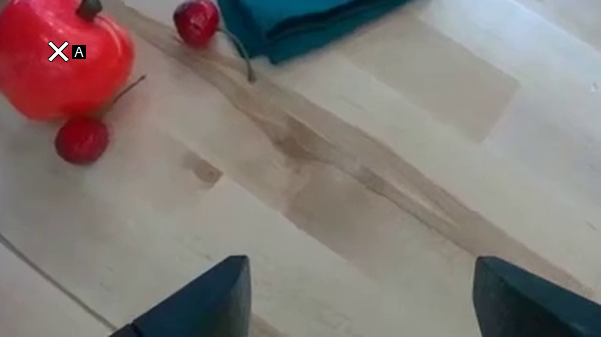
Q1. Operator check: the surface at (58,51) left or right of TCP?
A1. Left

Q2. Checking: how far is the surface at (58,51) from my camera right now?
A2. 21.7cm

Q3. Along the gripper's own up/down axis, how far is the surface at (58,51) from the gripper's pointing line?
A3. 3.4cm up

